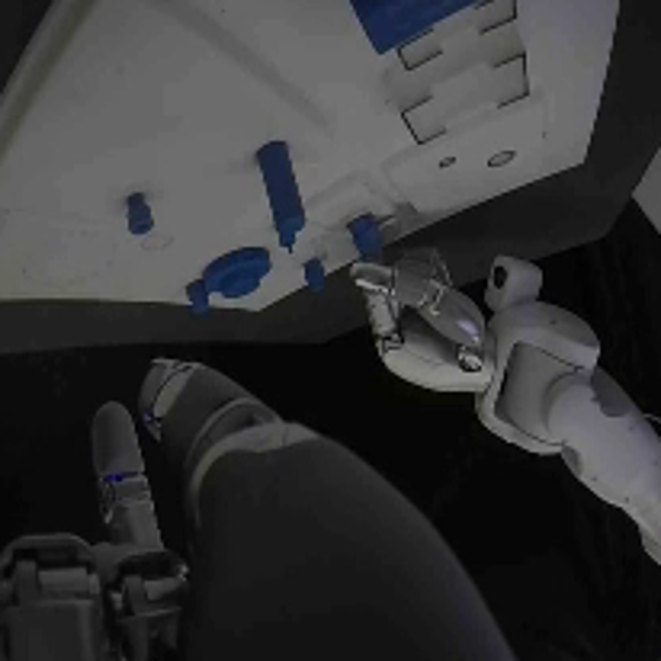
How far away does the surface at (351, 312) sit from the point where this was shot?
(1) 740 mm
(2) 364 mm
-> 1
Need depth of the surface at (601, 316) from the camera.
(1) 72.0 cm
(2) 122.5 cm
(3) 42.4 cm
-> 2
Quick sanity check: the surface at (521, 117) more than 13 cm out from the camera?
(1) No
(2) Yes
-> 2
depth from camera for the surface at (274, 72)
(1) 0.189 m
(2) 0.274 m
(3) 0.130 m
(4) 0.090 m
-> 1
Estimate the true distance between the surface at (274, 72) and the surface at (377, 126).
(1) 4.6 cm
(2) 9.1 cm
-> 2
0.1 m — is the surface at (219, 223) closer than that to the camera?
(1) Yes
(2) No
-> 2
